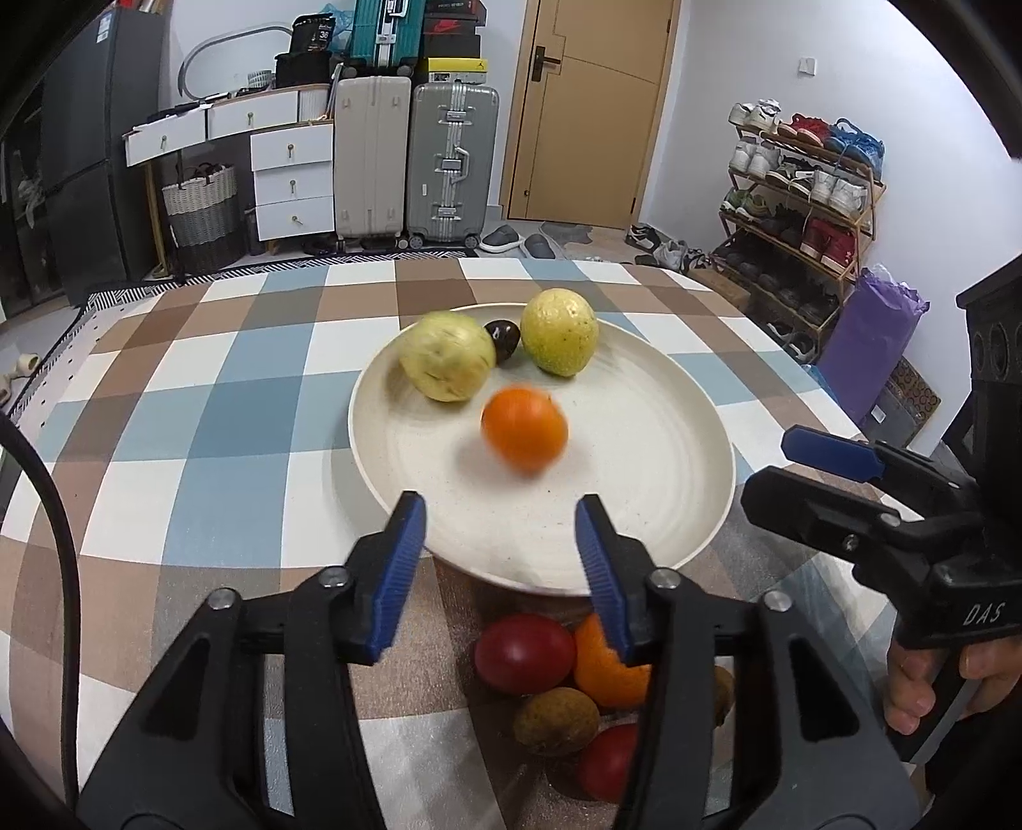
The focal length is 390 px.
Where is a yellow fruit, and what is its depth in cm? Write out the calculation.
Position in the image: (561, 331)
Opposite edges: (529, 301), (589, 360)
Span in pixels = sqrt((589 - 529)^2 + (360 - 301)^2) = 84 px
Real span ≈ 5.9 cm
Depth = focal length * real span / span in pixels = 390 * 5.9 / 84 = 27.4 cm
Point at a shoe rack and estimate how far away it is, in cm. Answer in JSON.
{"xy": [799, 211], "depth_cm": 127.6}
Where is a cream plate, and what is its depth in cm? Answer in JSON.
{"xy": [639, 511], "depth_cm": 20.3}
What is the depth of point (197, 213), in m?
1.358
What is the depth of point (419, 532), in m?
0.112
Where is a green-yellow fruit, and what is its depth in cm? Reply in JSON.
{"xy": [448, 356], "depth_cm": 21.7}
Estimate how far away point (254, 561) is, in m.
0.154
